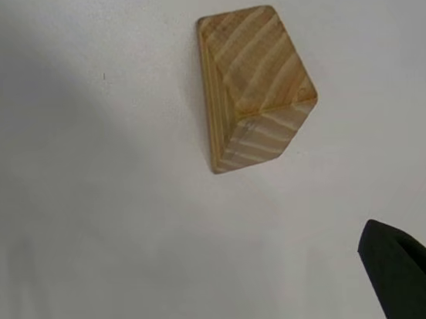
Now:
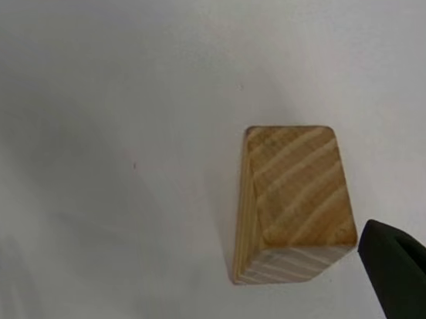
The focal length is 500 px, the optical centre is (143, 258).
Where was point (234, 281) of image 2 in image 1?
[215, 170]
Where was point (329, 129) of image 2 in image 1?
[270, 7]
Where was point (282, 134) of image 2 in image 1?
[230, 19]
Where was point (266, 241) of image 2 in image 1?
[240, 112]
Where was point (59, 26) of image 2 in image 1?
out of view
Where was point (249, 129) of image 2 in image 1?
[199, 20]
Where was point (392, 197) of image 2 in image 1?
[335, 61]
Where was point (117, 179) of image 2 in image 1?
[92, 93]
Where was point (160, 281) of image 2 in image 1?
[151, 185]
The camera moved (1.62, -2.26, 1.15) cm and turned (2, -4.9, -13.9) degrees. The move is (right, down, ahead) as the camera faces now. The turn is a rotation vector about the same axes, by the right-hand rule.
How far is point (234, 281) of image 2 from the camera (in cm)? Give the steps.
In image 1: (215, 170)
Lens distortion: small
Corrected for the turn = (215, 170) rotated by (-2, 4.9, 13.9) degrees = (276, 212)
Disparity in y = 212 - 281 = -69 px
Pixels from centre = 212 - 258 = -46 px
Depth = (focal length * move down - pixels from centre * move ahead) / disparity = (500 * (-2.26) - (-46) * 1.15) / (-69) = (-1130 - (-52.9)) / (-69) = -1077.1 / (-69) = 15.6 cm
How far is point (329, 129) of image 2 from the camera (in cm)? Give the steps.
In image 1: (270, 7)
Lens distortion: small
Corrected for the turn = (270, 7) rotated by (-2, 4.9, 13.9) degrees = (370, 64)
Disparity in y = 64 - 129 = -65 px
Pixels from centre = 64 - 258 = -194 px
Depth = (focal length * move down - pixels from centre * move ahead) / disparity = (500 * (-2.26) - (-194) * 1.15) / (-65) = (-1130 - (-223.1)) / (-65) = -906.9 / (-65) = 14.0 cm
